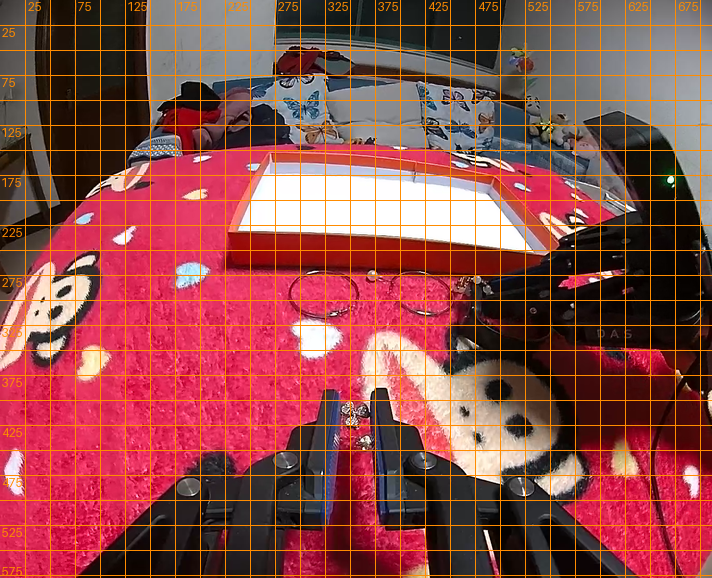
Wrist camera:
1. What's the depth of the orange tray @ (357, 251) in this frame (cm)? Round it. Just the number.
24
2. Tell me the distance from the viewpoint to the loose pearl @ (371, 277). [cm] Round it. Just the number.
24
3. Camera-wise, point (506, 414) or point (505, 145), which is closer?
point (506, 414)
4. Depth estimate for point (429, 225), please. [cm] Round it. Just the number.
31
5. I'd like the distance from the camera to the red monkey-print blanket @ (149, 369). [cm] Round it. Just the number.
16
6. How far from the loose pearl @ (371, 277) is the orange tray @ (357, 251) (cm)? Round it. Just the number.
2
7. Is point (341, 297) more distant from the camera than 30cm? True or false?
False
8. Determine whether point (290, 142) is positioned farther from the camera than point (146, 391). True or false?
True
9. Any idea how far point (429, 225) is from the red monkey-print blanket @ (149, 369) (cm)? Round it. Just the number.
27
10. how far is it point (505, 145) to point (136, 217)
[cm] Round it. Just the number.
234
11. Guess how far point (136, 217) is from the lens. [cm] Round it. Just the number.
30
